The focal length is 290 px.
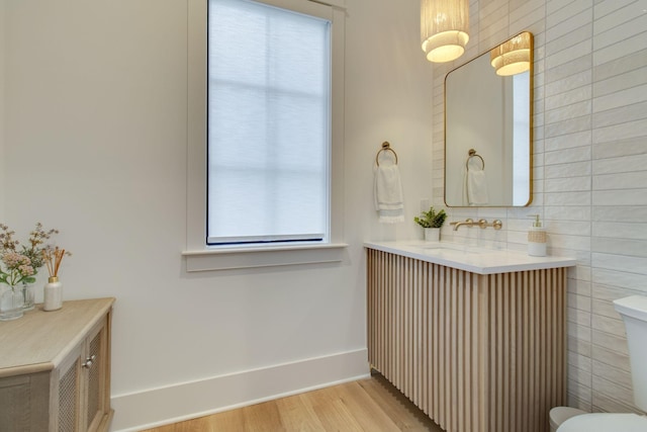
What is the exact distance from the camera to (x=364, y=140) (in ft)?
6.73

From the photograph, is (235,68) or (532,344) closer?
(532,344)

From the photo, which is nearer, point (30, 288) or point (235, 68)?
point (30, 288)

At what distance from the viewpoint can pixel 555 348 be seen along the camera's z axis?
1398 millimetres

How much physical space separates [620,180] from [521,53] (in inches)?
33.5

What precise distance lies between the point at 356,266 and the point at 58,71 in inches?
76.4

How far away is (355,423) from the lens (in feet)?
5.26

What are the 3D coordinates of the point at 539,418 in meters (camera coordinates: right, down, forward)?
(0.99, 0.93, 1.35)

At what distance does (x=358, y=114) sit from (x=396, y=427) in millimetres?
1891

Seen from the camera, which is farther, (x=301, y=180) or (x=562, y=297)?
(x=301, y=180)

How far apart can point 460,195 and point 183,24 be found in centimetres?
198

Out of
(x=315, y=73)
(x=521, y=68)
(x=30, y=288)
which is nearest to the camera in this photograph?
(x=30, y=288)

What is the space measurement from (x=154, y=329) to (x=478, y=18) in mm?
2715

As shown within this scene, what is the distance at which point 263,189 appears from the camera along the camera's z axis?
1825 millimetres

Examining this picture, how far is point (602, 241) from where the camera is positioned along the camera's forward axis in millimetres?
1307

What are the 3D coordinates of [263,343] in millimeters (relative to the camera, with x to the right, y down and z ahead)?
(-367, 777, 1796)

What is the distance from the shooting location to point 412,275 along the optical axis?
1.65m

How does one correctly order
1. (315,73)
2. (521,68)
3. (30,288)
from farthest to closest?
(315,73) > (521,68) > (30,288)

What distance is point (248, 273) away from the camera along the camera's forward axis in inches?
69.4

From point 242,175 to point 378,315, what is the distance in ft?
4.15

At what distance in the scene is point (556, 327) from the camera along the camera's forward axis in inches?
55.3

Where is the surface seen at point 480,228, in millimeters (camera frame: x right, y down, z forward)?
(1005, 78, 1882)

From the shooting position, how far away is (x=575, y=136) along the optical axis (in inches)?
55.0
